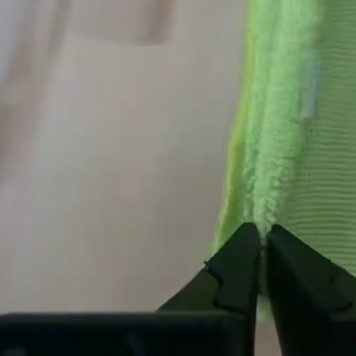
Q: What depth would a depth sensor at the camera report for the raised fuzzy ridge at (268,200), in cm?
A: It's 11.2 cm away.
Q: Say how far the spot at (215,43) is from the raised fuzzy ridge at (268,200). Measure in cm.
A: Close to 6.5 cm.
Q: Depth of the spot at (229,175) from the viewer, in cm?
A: I'd estimate 12.4 cm.
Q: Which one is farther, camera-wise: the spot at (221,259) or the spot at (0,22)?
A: Probably the spot at (0,22).
